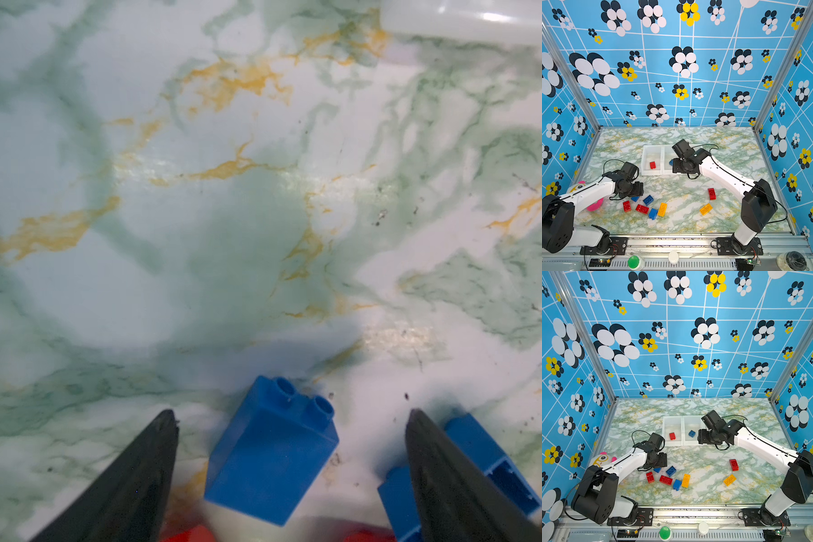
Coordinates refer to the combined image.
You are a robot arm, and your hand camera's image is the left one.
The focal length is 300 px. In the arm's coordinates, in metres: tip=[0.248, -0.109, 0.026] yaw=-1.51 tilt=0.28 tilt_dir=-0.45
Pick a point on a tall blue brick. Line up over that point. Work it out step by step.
Tall blue brick: pixel (271, 450)
Spot straight below the gripper: (287, 425)
Gap right in the image ≈ -0.005 m
Gap up in the image ≈ -0.009 m
Image right, in the arm's axes = (cos(yaw), sin(yaw)) = (cos(-1.51), sin(-1.51)) = (0.061, -0.998)
Image up, in the arm's axes = (-sin(yaw), cos(yaw)) = (0.998, 0.061)
Move = gap right × image right + gap up × image up = -0.005 × (0.061, -0.998) + (-0.009) × (0.998, 0.061) = (-0.009, 0.004) m
Target = tip + move = (0.248, -0.109) + (-0.009, 0.004) = (0.239, -0.105) m
Length of the move = √((-0.009)² + 0.004²) = 0.010 m
Lined up before the move (within 0.02 m)? 0.010 < 0.02, so yes
